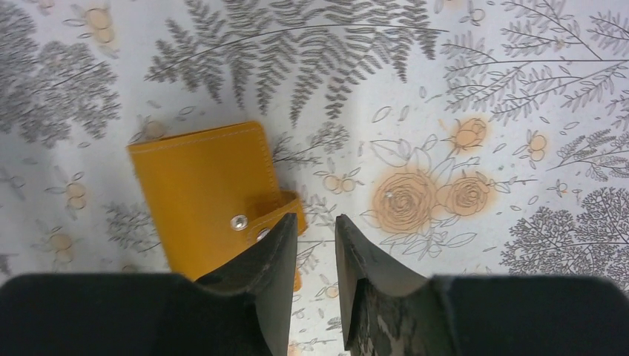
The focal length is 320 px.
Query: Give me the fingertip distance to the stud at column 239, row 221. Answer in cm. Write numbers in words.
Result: five centimetres
